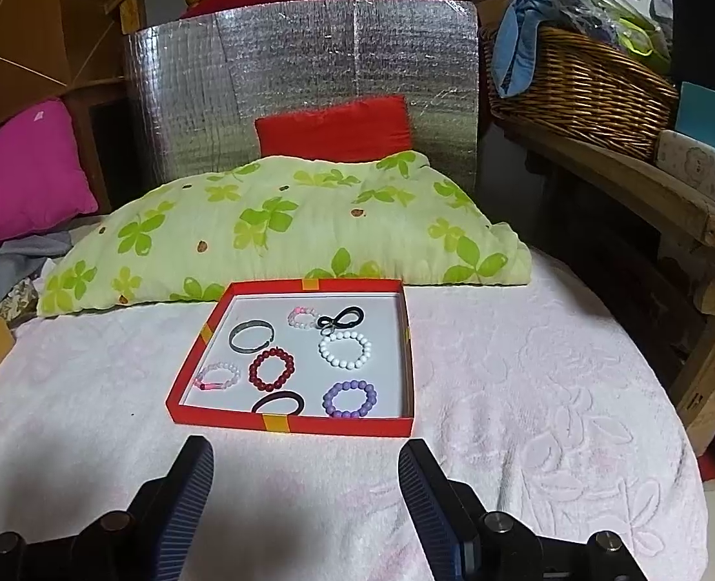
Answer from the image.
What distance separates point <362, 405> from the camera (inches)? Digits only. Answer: 16.3
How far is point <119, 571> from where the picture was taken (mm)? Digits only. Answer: 51
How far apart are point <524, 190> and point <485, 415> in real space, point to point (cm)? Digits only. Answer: 92.9
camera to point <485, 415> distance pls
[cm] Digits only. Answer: 41.4
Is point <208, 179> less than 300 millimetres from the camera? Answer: no
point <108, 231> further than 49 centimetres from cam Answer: yes
